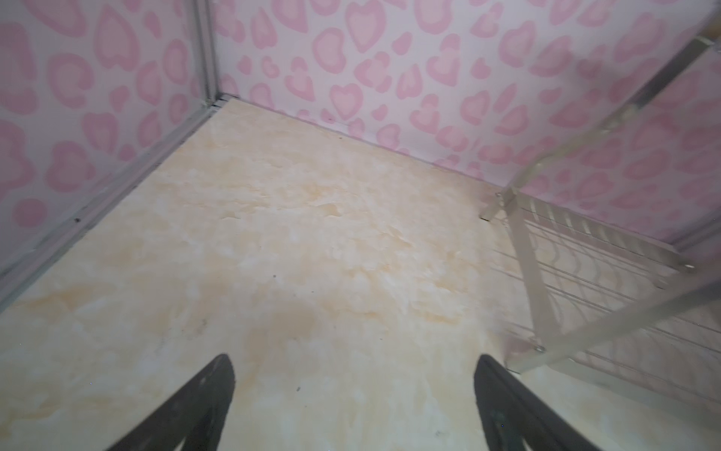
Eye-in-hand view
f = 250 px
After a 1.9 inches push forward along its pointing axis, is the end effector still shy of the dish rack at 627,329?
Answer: yes
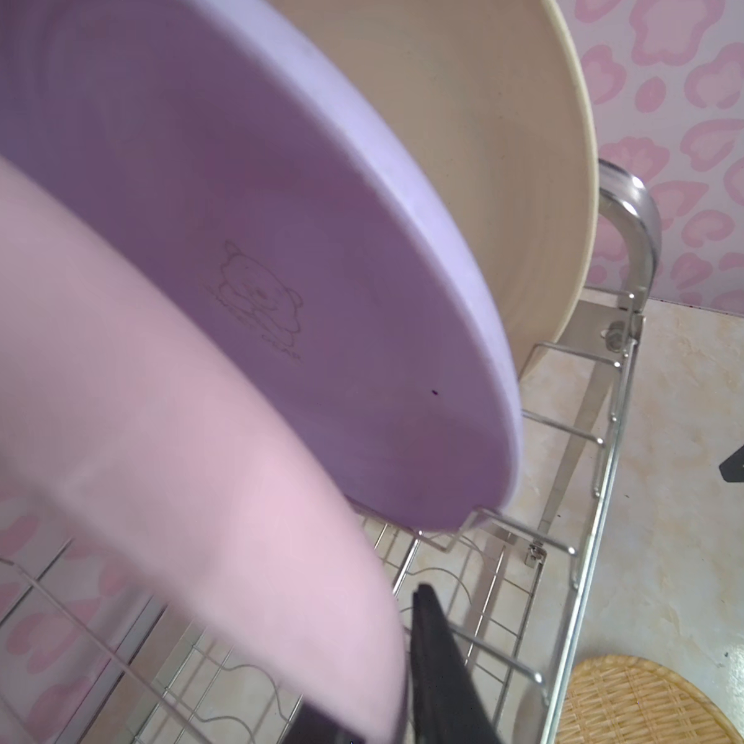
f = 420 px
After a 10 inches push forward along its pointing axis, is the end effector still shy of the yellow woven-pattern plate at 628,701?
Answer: no
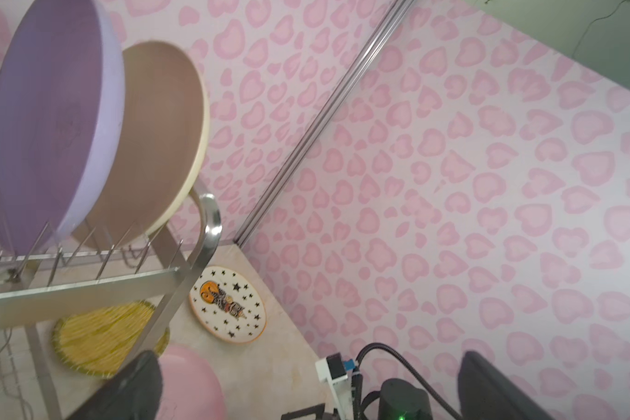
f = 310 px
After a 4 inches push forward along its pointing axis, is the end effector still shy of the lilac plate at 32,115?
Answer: yes
